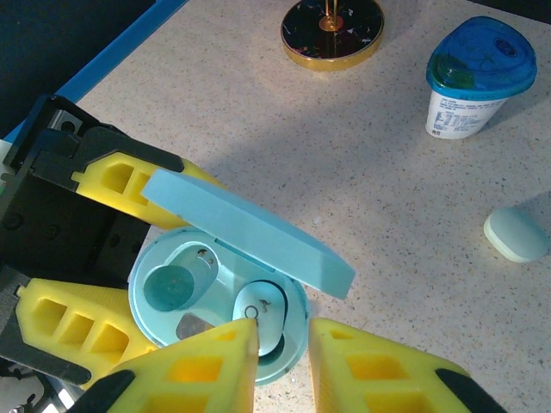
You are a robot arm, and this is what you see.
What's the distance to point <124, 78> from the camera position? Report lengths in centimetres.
56.7
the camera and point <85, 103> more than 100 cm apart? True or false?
false
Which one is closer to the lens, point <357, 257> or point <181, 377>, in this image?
point <181, 377>
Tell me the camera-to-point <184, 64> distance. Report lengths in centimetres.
55.6
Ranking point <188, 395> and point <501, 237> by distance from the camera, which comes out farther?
point <501, 237>
